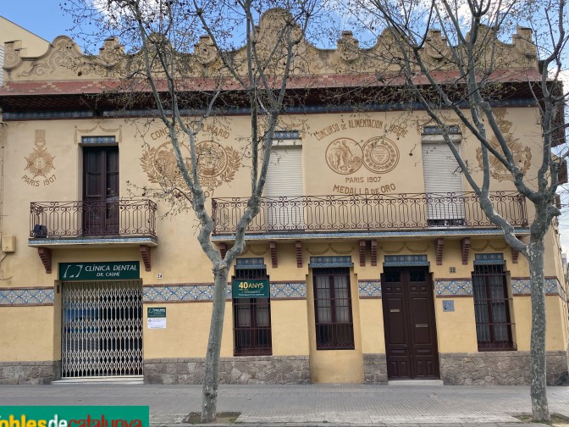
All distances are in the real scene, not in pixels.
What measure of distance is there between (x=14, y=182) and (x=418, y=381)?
37.9 feet

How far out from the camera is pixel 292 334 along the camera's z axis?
49.7 ft

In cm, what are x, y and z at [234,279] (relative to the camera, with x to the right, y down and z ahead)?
(-129, 168, 1553)

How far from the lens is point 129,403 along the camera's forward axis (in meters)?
12.0

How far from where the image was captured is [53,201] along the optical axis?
15718mm

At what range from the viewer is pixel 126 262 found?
15.6 metres

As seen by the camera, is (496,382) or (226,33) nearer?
(226,33)

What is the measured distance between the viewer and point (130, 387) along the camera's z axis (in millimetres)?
14574

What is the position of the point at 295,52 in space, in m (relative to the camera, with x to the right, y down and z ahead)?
(0.29, -4.14, 15.43)

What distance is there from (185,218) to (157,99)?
4.95 meters

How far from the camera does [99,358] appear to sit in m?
15.6

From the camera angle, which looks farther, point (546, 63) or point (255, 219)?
point (255, 219)

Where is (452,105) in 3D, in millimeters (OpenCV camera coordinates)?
(3038, -1951, 10860)

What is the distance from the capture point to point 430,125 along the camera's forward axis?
15881 millimetres

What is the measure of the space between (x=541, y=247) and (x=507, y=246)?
4.85 m

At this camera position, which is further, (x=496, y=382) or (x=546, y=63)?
(x=496, y=382)

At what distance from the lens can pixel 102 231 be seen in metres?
15.7

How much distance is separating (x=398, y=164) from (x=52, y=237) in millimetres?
8959

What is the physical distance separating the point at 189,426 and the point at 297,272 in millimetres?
6137

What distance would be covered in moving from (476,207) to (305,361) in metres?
5.84

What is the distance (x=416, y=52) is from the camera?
10.8 metres
